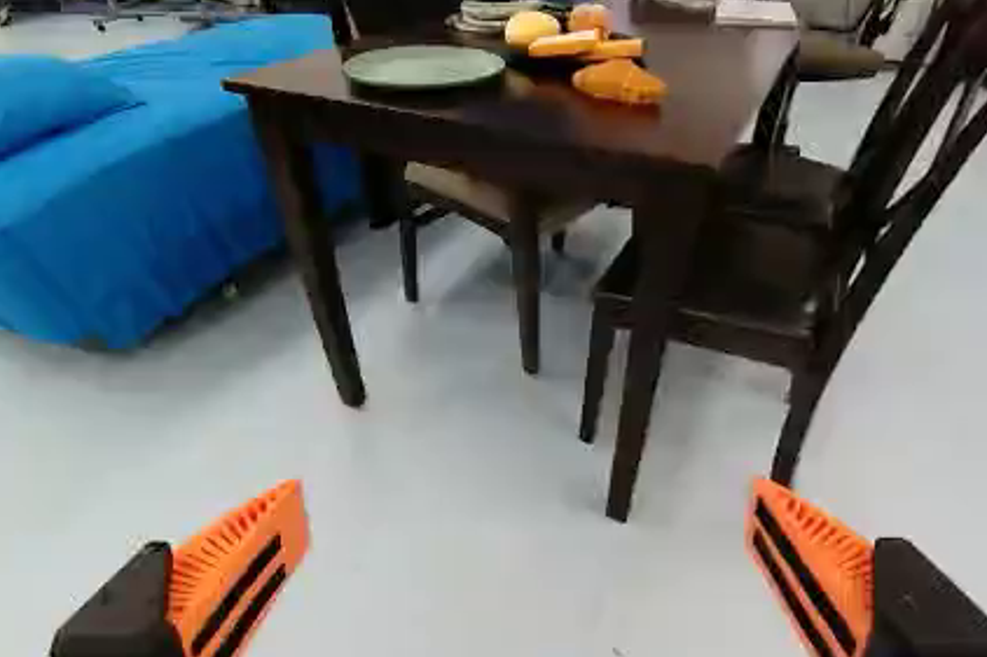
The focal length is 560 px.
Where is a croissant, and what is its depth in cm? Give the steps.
Location: (620, 80)
Edge pixels: (574, 73), (664, 88)
Size in pixels = sqrt((664 - 574)^2 + (88 - 73)^2) = 91 px
Physical size: about 12.9 cm
Distance from the camera = focal length * physical size / size in pixels = 560 * 12.9 / 91 = 79.4 cm
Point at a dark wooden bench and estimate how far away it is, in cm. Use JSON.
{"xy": [475, 129], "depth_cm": 70.6}
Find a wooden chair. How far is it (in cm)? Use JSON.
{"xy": [749, 300], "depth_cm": 97.5}
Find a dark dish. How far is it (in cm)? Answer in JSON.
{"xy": [543, 66], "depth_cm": 92.0}
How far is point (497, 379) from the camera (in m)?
1.41
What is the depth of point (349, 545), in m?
1.06
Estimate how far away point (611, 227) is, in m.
2.04
